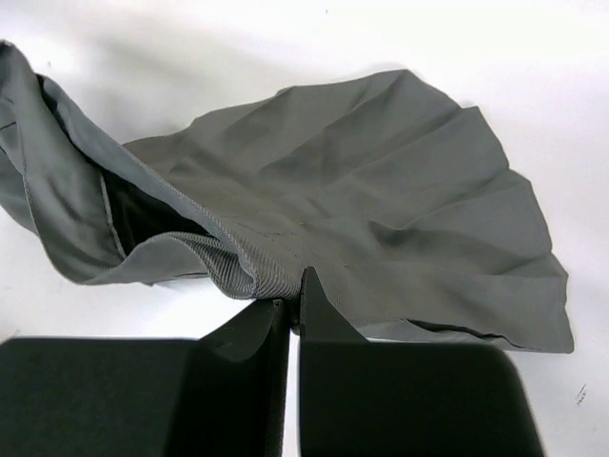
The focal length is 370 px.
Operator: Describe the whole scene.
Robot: A grey piece of clothing lies on a white surface, partly spread out and partly bunched up. A black gripper at the bottom edge is pinching its gathered, ribbed edge. The cloth has soft folds, and part of it is lifted open at the left.
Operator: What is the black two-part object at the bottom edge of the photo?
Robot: It is the gripper, with its two dark jaws.
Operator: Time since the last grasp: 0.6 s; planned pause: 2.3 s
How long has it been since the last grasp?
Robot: 0.6 s
Operator: Is it more than 500mm from the camera to point column 310, row 137? Reply YES or NO.
Robot: NO
Operator: What's the additional depth of point column 433, row 126 compared with the waistband at column 229, row 271? (Unit: millimeters)
Robot: 250mm
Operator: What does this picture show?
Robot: A black gripper pinches the edge of a grey garment over a white surface.
